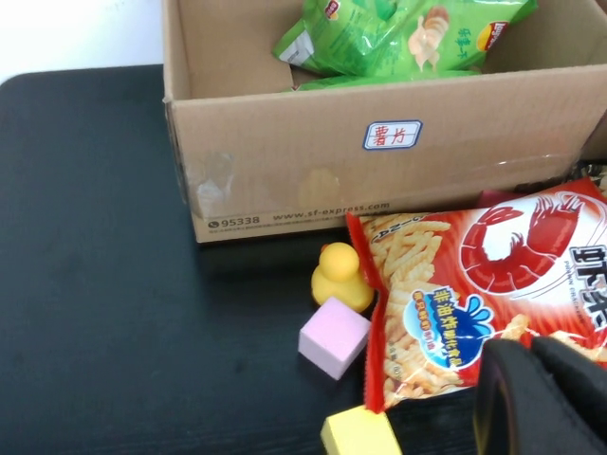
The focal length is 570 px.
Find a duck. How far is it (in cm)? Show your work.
Position in the image: (340, 275)
Edges: (339, 301), (350, 246)
Span in the image = √((350 − 339)² + (301 − 246)²) = 56 px
Physical span ≈ 4.2 cm
Depth = focal length × physical span ÷ span in the image = 570 × 4.2 ÷ 56 = 42.8 cm
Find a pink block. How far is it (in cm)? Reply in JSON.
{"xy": [334, 336], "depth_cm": 39.4}
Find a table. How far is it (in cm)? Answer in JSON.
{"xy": [95, 284], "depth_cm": 45.1}
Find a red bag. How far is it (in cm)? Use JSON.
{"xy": [484, 284], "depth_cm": 36.7}
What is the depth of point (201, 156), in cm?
38.0
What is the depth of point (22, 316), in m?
0.433
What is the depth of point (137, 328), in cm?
42.9
